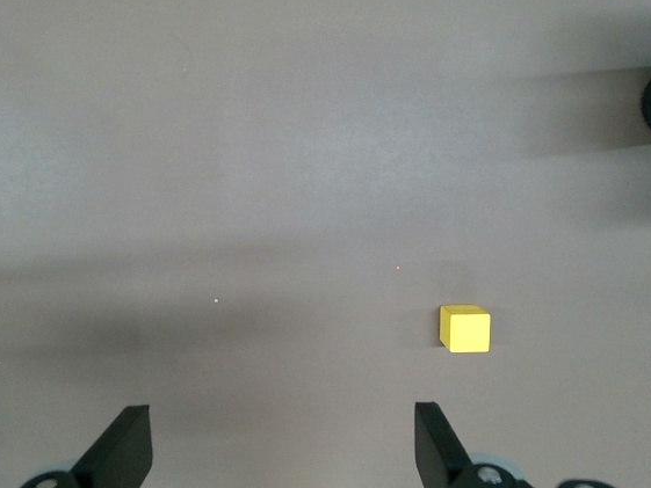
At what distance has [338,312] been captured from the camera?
23.89 inches

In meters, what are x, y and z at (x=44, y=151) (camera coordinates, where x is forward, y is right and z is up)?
(0.569, -0.364, 0.121)

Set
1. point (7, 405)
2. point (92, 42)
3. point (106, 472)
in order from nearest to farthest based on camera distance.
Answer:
point (106, 472) → point (92, 42) → point (7, 405)

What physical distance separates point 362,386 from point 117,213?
0.404m

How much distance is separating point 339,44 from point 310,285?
31.0 cm

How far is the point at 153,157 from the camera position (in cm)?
57.5

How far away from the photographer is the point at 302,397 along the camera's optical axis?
0.620 meters

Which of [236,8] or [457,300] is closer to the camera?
[236,8]

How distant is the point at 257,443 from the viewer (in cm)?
62.6

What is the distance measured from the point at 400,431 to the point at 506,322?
8.30 inches

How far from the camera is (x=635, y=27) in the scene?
1.866 ft

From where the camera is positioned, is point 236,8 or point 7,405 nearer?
point 236,8

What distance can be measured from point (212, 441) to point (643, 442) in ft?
1.994

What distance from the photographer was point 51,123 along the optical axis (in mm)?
565

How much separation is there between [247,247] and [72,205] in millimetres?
237

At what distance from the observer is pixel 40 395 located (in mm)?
609

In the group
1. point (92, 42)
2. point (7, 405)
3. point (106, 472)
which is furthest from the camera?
point (7, 405)

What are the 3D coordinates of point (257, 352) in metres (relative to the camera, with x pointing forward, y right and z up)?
(0.610, -0.094, -0.149)

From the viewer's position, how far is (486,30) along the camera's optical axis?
0.566 metres

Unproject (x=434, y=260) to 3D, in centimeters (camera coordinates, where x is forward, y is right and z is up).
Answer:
(60.2, 14.5, -2.2)

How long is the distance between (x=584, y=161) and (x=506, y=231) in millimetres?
133

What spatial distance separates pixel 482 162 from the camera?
587mm
